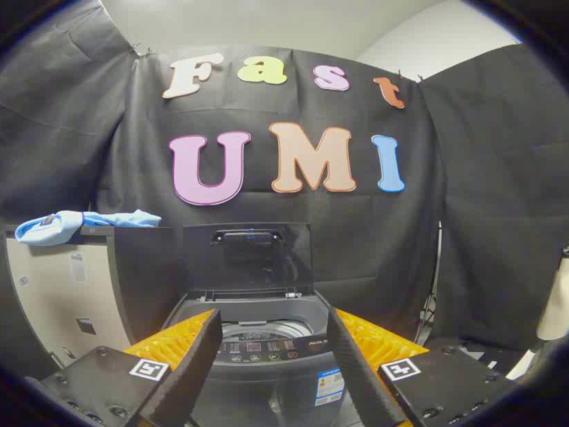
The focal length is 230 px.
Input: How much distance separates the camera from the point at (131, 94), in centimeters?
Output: That's 72.0 cm.
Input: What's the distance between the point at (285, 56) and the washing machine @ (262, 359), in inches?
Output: I'd say 52.0 in.
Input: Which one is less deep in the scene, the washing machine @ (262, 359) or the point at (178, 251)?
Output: The washing machine @ (262, 359), it seems.
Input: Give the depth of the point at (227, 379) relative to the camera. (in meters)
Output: 0.263 m, roughly.
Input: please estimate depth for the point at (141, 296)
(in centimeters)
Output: I'd say 33.2 cm.
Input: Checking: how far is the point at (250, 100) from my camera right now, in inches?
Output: Somewhere near 32.2 in.
